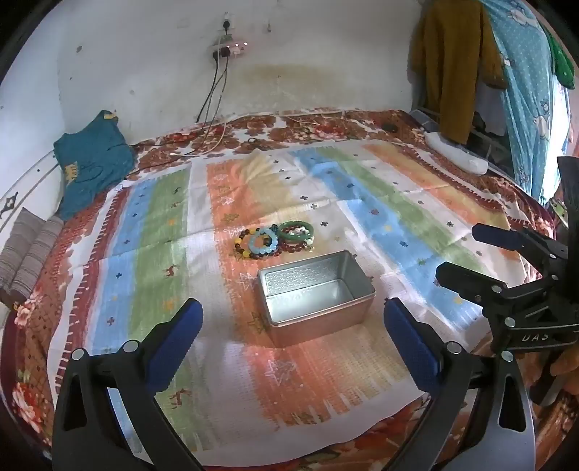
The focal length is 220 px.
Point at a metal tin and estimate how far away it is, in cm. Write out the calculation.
Pixel: (310, 298)
Opposite edges: (308, 259), (326, 334)
Apparent span = √((326 - 308)² + (334 - 259)²) = 77 px
True span ≈ 10.9 cm
Depth = focal length × true span / apparent span = 220 × 10.9 / 77 = 31.1 cm
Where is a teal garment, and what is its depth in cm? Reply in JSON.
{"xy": [111, 157], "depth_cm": 66.4}
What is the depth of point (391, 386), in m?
0.212
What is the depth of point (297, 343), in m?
0.280
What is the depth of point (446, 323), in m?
0.271
